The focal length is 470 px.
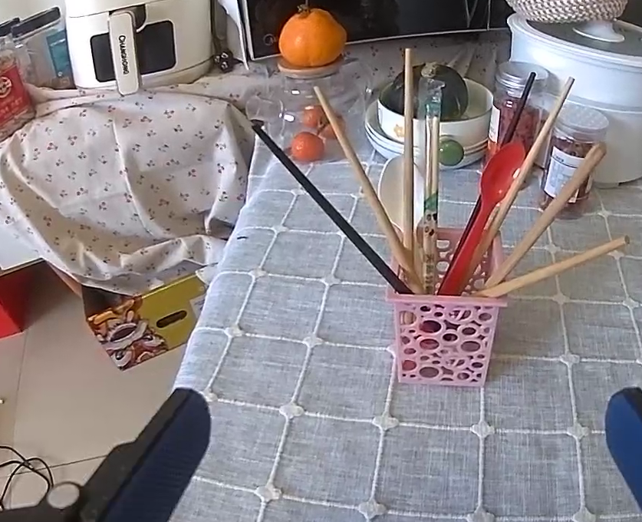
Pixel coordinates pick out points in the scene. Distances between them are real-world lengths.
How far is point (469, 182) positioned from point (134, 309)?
0.546m

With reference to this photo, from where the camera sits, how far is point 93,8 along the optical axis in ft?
1.794

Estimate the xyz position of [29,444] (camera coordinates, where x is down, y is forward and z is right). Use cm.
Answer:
(31.6, 68.2, -53.7)

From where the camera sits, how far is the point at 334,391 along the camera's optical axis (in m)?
0.358

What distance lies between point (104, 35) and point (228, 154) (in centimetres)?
26.5

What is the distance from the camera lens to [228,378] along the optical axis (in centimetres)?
37.7

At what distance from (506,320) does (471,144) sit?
9.27 inches

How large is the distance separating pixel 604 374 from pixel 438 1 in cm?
57.1

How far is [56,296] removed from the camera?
3.143ft

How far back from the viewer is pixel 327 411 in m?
0.345

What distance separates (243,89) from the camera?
65.3 cm

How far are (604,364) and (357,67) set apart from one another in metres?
0.489

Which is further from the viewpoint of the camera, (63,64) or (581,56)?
(63,64)

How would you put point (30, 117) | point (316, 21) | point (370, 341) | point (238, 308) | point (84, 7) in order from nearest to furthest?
point (370, 341), point (238, 308), point (316, 21), point (84, 7), point (30, 117)

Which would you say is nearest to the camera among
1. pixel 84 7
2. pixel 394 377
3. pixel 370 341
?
pixel 394 377

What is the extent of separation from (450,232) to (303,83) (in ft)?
1.047

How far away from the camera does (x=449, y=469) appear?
0.295 metres

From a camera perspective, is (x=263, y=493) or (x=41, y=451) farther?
(x=41, y=451)

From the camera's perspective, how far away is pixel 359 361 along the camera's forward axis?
1.240 feet

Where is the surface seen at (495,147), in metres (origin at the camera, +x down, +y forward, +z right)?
(-0.131, 0.504, 0.196)

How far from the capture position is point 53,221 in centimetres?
65.3

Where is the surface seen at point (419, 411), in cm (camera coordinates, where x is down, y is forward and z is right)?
(11.3, 33.5, 7.1)

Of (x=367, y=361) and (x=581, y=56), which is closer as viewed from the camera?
(x=367, y=361)
